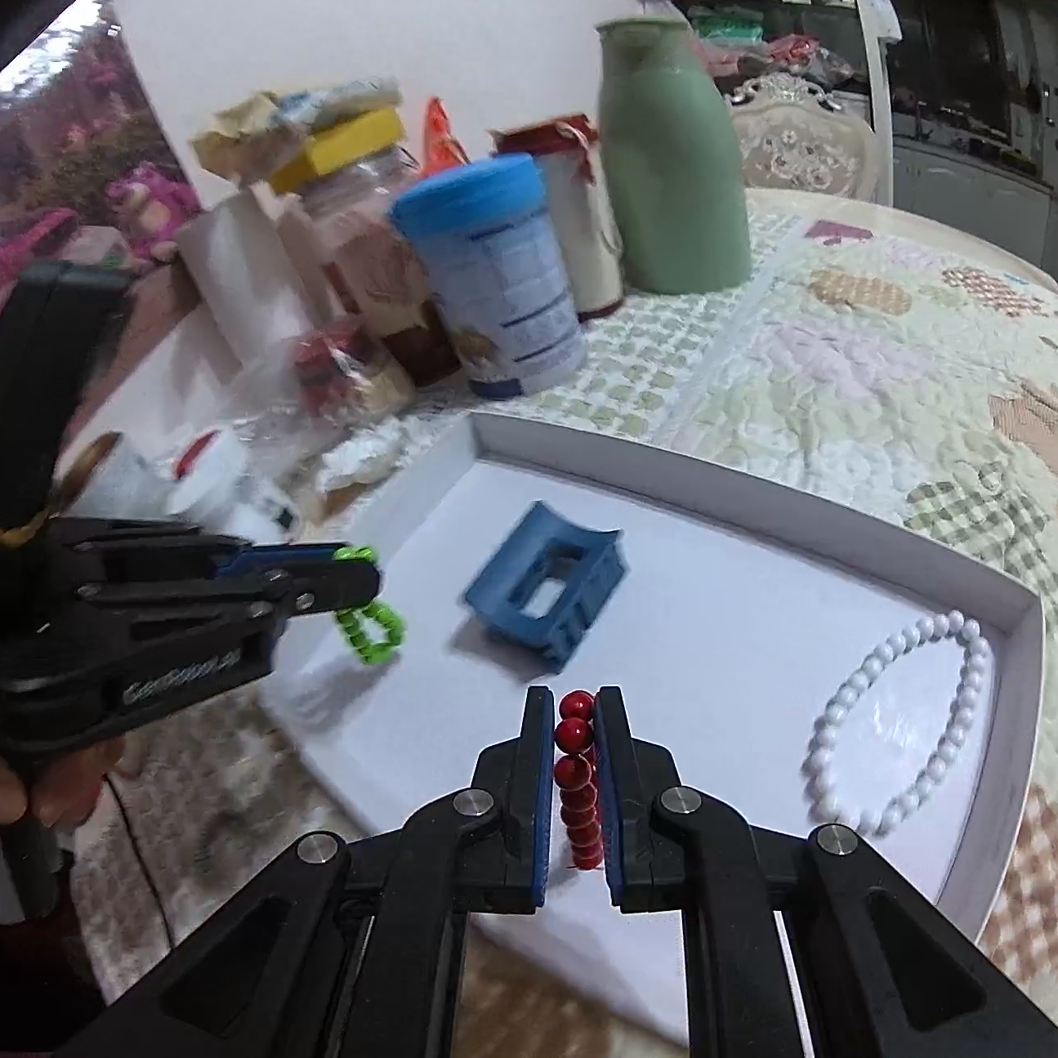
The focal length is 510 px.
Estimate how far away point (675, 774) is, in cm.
9.0
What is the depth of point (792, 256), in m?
0.43
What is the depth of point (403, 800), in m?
0.20
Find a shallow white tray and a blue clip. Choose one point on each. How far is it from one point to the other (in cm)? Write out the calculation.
Shallow white tray: at (754, 595), depth ≈ 22.0 cm
Blue clip: at (546, 546), depth ≈ 23.5 cm
Difference across the image ≈ 9.8 cm
Depth difference = 23.5 − 22.0 = 1.5 cm
Straight-line distance = √(difference across the image² + depth difference²) = √(9.8² + 1.5²) = 9.9 cm
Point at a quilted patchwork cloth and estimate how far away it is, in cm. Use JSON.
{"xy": [913, 385], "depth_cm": 27.8}
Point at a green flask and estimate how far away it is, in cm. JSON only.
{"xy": [672, 159], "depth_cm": 30.6}
